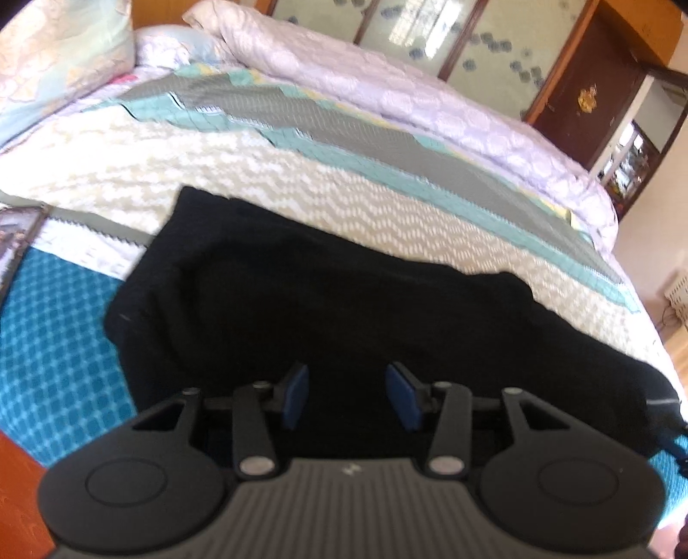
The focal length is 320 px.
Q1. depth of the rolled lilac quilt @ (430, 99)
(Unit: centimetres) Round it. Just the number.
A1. 91

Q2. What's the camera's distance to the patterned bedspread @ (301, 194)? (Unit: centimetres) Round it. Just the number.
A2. 37

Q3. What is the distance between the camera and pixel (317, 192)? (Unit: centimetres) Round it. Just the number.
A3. 39

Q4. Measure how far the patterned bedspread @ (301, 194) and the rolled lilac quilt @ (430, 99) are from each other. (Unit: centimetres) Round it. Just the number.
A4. 82

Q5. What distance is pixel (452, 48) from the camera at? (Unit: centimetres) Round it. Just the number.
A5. 160

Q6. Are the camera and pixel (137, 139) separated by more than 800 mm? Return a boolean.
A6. False

